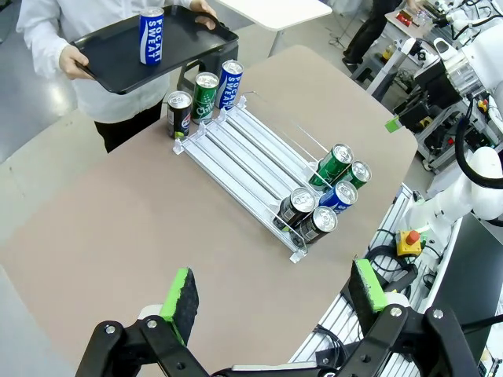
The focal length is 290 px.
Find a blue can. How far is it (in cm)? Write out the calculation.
Position in the image: (341, 196)
Edge pixels: (330, 188), (348, 207)
Size in pixels = sqrt((348 - 330)^2 + (207 - 188)^2) = 26 px
Actual size ≈ 5.1 cm
Depth = focal length * actual size / size in pixels = 290 * 5.1 / 26 = 56.9 cm
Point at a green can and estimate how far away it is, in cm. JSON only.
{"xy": [207, 82], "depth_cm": 58.9}
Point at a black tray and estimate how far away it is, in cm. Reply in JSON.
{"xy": [111, 49], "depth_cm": 55.7}
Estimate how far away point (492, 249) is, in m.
0.874
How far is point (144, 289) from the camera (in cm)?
49.8
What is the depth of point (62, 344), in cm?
40.3
